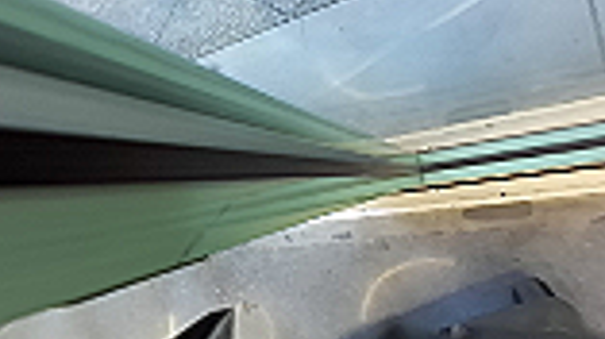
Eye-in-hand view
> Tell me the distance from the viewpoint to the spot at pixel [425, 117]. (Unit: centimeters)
~101.4 cm
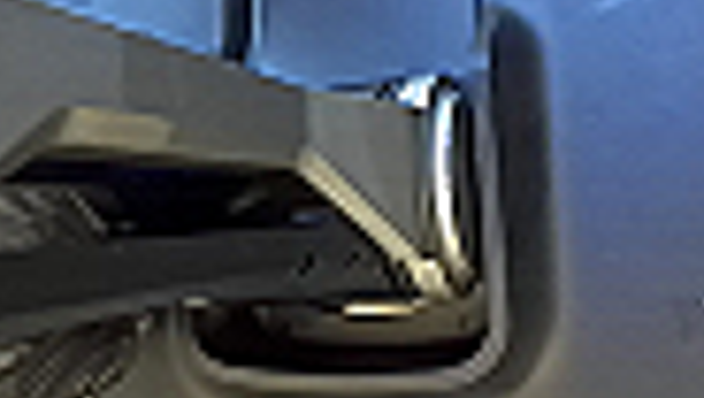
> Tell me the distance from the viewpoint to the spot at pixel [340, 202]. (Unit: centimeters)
~28.4 cm
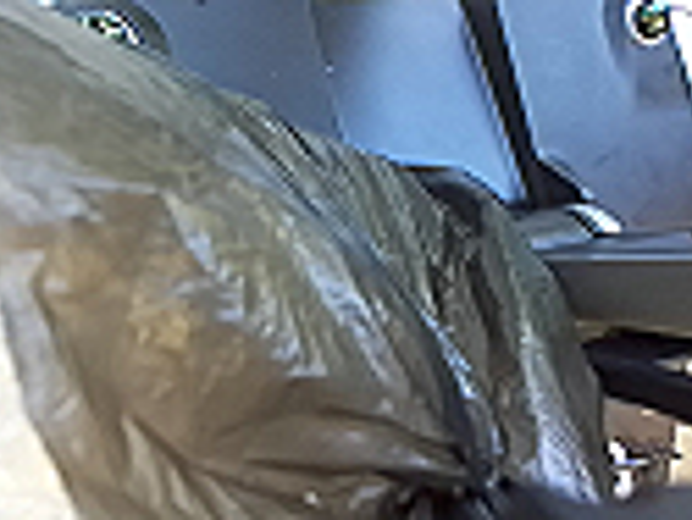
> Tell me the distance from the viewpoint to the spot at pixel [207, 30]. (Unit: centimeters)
~42.6 cm
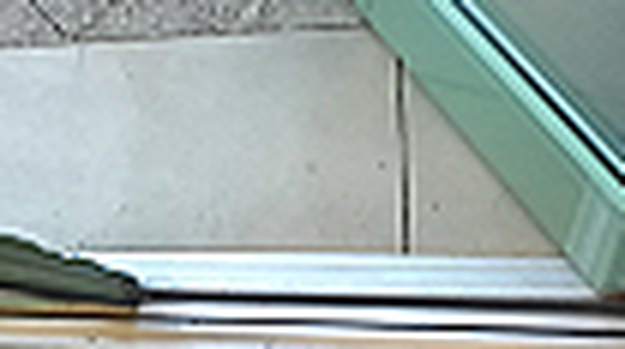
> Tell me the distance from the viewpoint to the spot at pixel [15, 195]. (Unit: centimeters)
~120.5 cm
